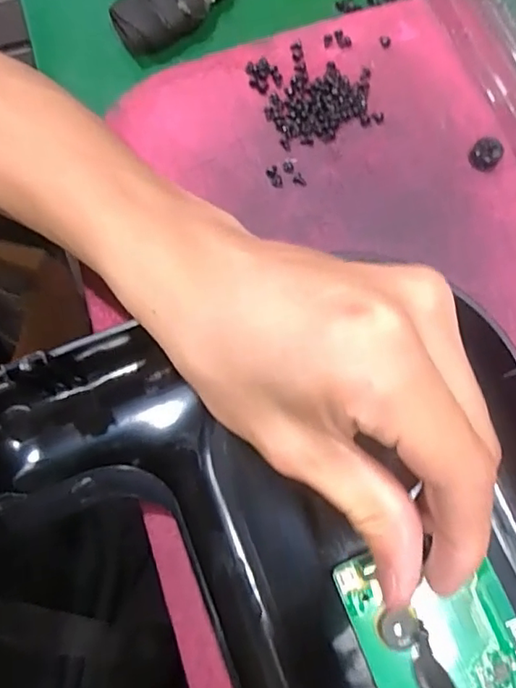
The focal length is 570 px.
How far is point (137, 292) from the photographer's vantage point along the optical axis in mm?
179

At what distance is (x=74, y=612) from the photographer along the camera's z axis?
0.41m

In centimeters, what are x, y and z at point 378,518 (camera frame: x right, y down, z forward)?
(3.4, 4.9, 16.0)

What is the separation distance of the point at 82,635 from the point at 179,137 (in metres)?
0.33

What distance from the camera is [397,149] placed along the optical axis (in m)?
0.27

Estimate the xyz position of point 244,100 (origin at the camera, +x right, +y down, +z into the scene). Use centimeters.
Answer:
(-0.6, -12.4, 28.5)

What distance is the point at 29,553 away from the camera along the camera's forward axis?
40.3 centimetres

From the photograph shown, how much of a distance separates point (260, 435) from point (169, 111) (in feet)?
0.63

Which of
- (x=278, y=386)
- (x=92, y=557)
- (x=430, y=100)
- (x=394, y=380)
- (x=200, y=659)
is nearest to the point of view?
(x=394, y=380)

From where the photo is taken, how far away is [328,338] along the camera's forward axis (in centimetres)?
13.0

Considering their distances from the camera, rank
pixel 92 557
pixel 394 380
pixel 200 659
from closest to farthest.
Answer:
pixel 394 380, pixel 200 659, pixel 92 557

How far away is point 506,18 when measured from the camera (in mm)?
253

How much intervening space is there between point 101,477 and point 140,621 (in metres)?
0.26

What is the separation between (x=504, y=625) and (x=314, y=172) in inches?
8.40

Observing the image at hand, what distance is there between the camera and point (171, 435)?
0.24m

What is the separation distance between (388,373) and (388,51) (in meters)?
0.23

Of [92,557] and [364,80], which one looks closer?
[364,80]

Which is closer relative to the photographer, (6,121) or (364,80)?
(6,121)

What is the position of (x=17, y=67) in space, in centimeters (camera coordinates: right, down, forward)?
(-11.0, -12.7, 26.1)

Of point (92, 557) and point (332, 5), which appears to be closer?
point (332, 5)

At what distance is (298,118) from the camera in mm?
279

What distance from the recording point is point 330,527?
0.26m

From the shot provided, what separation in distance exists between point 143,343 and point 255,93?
145 millimetres
